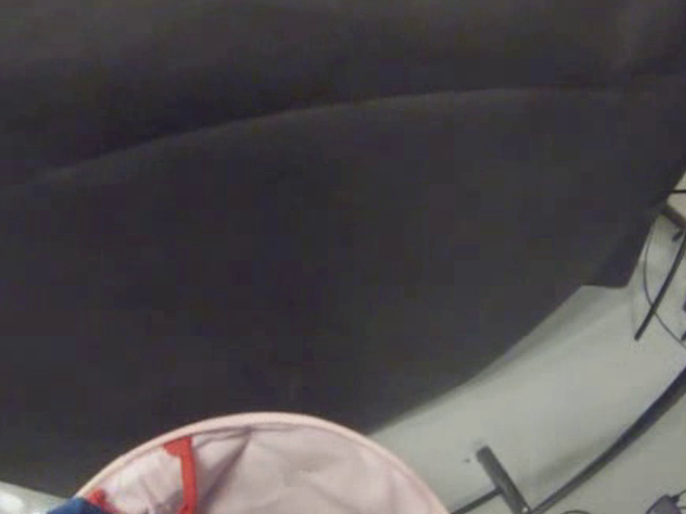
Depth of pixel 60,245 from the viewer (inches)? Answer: It's 17.0 in away.
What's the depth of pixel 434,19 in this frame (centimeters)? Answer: Maybe 42.0 cm.
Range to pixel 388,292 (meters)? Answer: It's about 0.652 m away.
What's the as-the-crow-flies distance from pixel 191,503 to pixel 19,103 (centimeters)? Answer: ~44.8 cm
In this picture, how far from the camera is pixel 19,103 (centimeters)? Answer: About 34.1 cm from the camera.
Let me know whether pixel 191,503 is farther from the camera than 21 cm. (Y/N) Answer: Y
